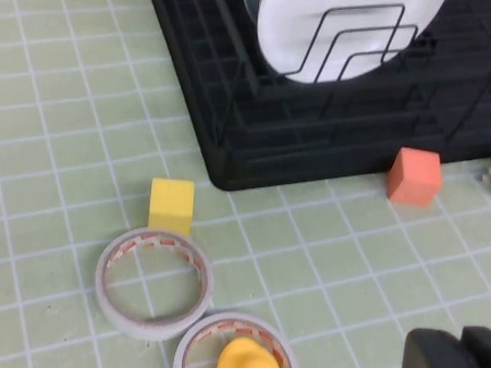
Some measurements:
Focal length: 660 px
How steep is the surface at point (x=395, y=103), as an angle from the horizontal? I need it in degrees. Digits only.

1

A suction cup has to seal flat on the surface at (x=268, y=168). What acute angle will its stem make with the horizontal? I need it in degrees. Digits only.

6

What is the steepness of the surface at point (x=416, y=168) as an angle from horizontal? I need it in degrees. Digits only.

1

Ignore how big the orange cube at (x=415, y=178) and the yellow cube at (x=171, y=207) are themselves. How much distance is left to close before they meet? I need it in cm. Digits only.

18.6

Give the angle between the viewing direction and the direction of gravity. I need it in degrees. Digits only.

39

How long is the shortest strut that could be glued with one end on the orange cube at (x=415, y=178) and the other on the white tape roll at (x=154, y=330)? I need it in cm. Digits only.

19.0

